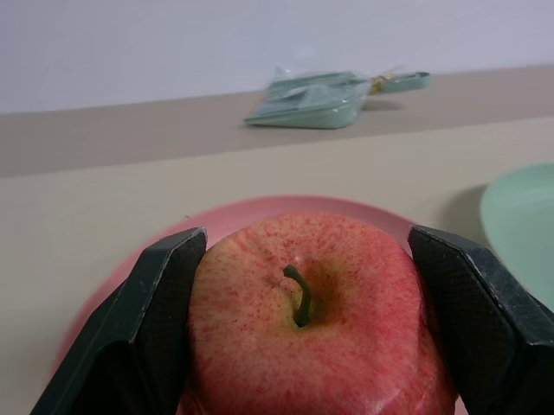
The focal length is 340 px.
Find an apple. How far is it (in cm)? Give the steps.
Position in the image: (310, 322)
Edge pixels: (189, 313), (430, 313)
Span in pixels = 430 − 189 = 241 px
True span ≈ 5.5 cm
Depth = focal length × true span / span in pixels = 340 × 5.5 / 241 = 7.8 cm
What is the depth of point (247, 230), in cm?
9.5
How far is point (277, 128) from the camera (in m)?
0.374
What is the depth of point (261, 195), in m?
0.254
